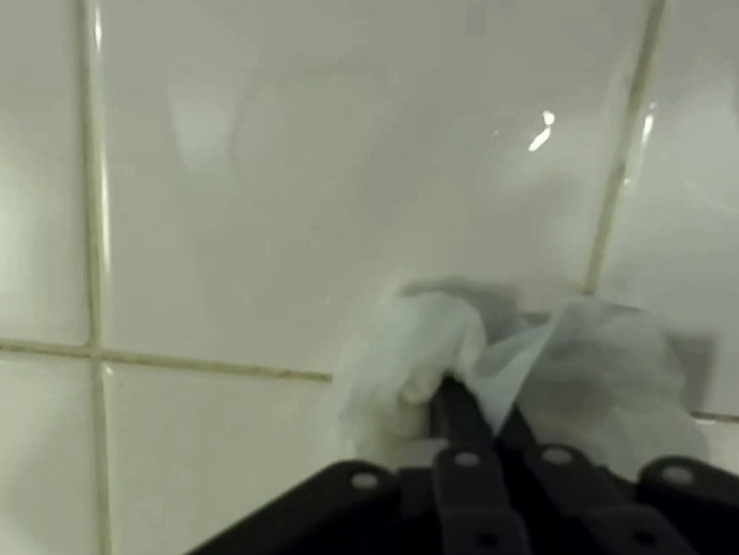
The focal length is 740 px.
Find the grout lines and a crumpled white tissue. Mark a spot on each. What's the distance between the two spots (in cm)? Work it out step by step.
Grout lines: at (95, 353), depth ≈ 17.5 cm
Crumpled white tissue: at (609, 368), depth ≈ 16.6 cm
Difference in the image plane ≈ 11.9 cm
Depth difference = 17.5 - 16.6 = 0.9 cm
Straight-line distance = √(difference in the image plane² + depth difference²) = √(11.9² + 0.9²) = 11.9 cm
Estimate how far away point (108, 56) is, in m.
0.15
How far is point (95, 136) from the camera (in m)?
0.15
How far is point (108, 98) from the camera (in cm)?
15.2
